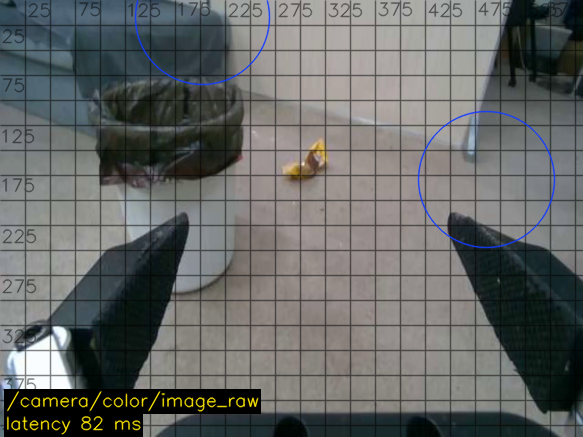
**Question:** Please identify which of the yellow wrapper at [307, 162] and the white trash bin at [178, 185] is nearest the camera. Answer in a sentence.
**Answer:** The white trash bin is nearer the lens.

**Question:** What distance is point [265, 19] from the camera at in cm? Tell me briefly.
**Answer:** 146.2 cm, roughly.

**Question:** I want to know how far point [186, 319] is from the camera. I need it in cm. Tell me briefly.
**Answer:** 50.2 cm from the camera.

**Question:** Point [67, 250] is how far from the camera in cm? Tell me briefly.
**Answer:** About 61.1 cm.

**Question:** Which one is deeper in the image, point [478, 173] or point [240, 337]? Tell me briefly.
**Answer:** Probably point [478, 173].

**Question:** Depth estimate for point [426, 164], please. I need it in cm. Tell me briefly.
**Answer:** Roughly 108.7 cm from the viewpoint.

